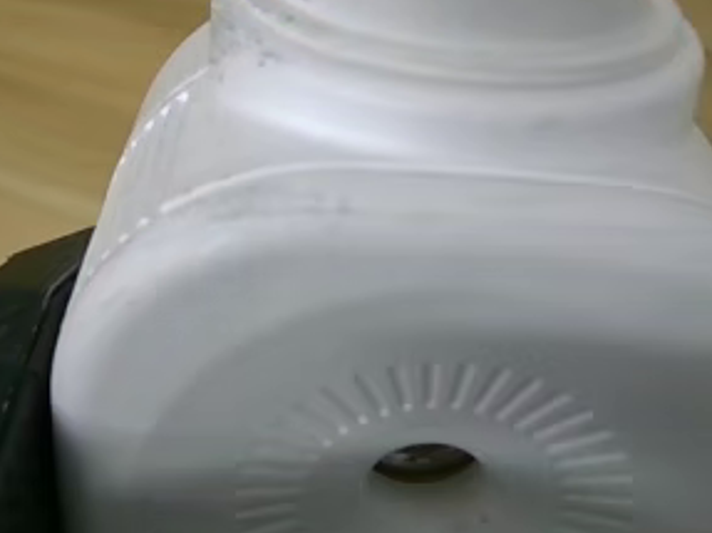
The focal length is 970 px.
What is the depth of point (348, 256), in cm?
6.0
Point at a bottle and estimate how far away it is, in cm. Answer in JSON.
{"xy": [445, 383], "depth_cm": 6.4}
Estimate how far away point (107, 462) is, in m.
0.066
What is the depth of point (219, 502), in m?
0.068
